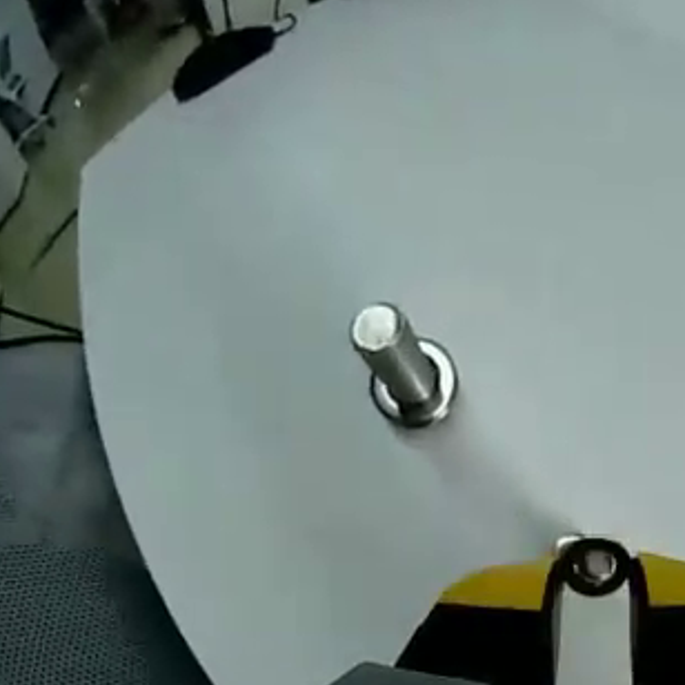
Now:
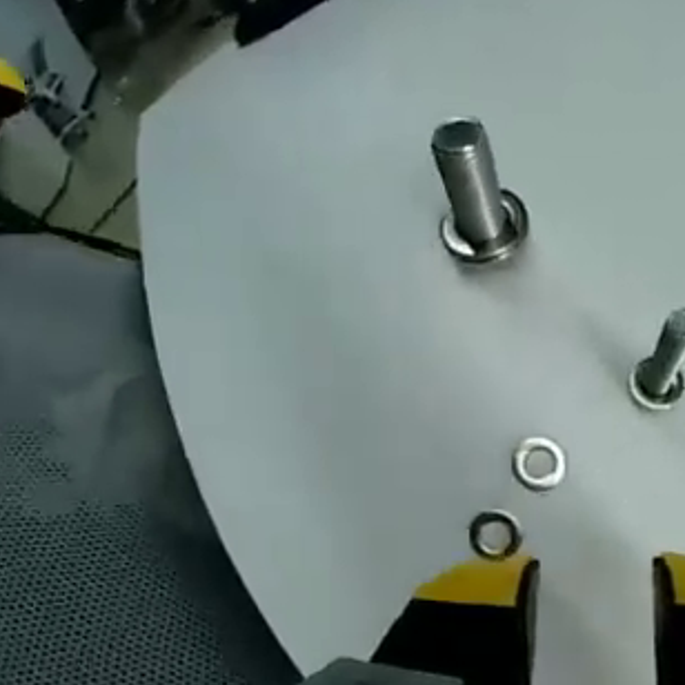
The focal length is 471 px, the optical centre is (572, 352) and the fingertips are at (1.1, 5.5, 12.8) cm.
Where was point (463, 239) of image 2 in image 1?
[394, 399]
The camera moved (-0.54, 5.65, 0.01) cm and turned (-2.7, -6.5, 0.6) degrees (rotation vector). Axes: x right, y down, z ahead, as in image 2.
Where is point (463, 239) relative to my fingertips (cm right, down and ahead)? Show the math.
Match in image 1: (394, 399)
Lens distortion: small
With the camera's turn undone = (394, 399) rotated by (2.7, 6.5, -0.6) degrees = (454, 377)
Parallax in y = 377 - 239 = 138 px
Pixels from centre = 377 - 352 = 25 px
Depth = (focal length · move down - pixels from centre · move ahead) / parallax = (471 · 5.65 - 25 · 0.01) / 138 = (2661.15 - 0.25) / 138 = 2660.9 / 138 = 19.3 cm
Right of the camera ≈ -4.7 cm
Down from the camera ≈ -4.8 cm
From the fingertips = (right, down, depth) - fingertips = (-4.7, -4.8, 19.3) - (1.1, 5.5, 12.8) = (-5.8, -10.3, 6.5) cm
Is that point where the fingertips would close? no
